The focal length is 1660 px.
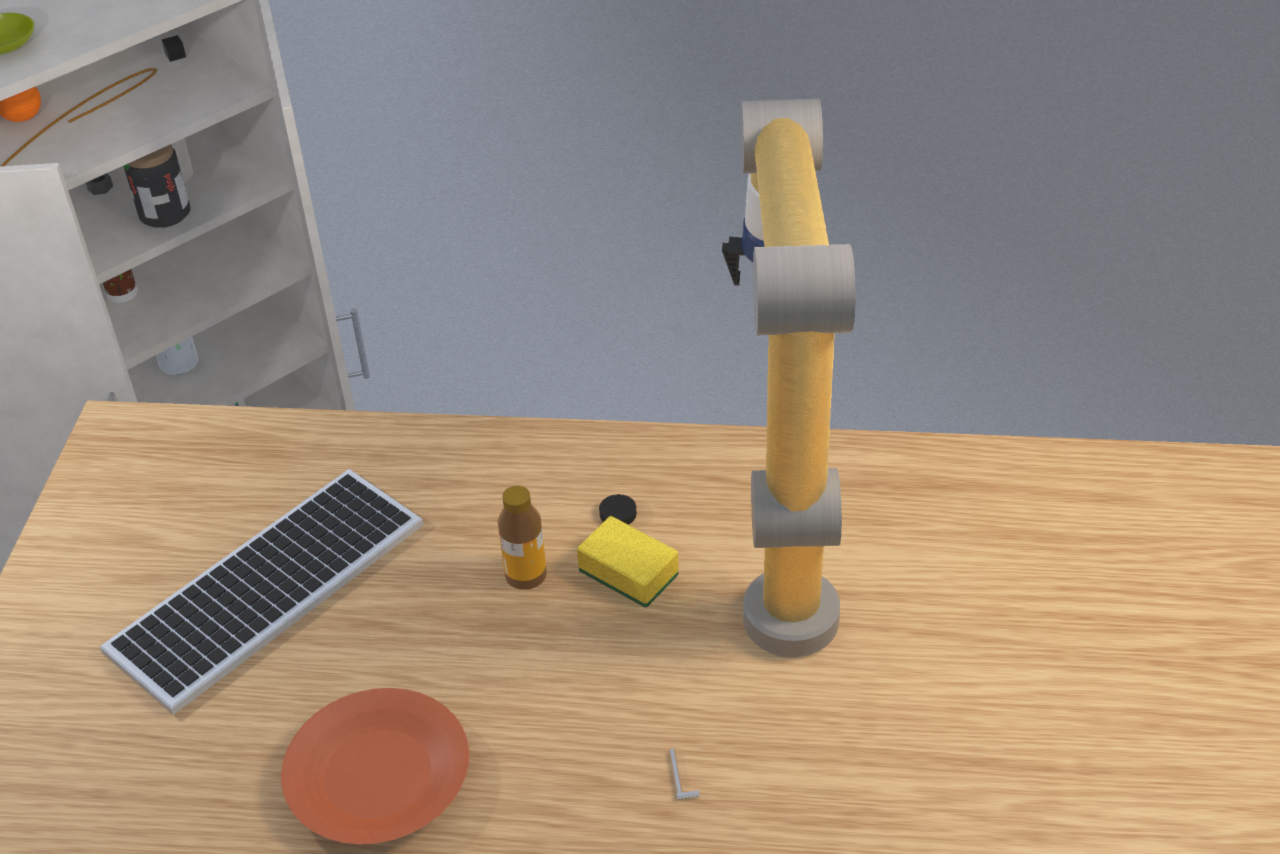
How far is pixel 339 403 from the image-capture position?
3.242m

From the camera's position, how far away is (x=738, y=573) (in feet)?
6.128

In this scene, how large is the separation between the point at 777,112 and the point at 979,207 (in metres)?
2.001

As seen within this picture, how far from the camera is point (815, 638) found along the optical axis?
1760mm

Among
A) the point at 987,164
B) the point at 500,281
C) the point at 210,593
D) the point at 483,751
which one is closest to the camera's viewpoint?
the point at 483,751

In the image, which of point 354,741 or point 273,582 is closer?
point 354,741

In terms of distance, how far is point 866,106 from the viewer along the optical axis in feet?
13.237

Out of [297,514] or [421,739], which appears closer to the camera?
[421,739]

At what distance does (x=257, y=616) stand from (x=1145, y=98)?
2913mm

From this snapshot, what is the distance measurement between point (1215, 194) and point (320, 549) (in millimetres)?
2550

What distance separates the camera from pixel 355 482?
1.976 m

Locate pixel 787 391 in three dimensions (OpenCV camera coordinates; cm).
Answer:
(13.8, -3.3, 155.5)

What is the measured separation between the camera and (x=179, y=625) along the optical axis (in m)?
1.823

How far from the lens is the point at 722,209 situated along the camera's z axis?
3748 millimetres

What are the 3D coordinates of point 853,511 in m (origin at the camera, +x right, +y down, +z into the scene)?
(0.248, 0.098, 1.931)

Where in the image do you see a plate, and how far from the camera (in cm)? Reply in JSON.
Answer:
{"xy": [375, 766], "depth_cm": 169.0}

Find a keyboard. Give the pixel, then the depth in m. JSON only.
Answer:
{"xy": [259, 590], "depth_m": 1.853}

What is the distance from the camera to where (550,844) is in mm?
1620

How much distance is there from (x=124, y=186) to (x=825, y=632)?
1690 millimetres
